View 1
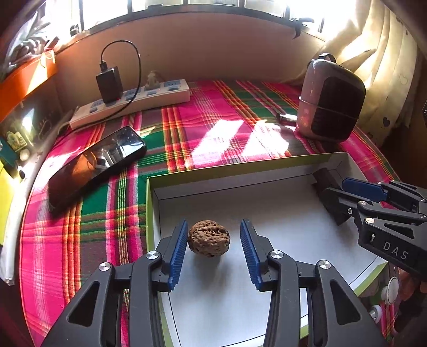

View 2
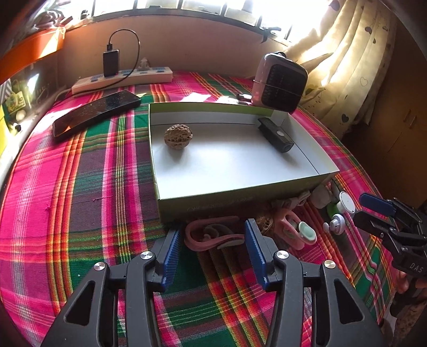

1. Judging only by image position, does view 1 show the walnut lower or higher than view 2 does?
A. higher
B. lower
B. lower
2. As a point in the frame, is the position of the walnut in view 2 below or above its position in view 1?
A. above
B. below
A. above
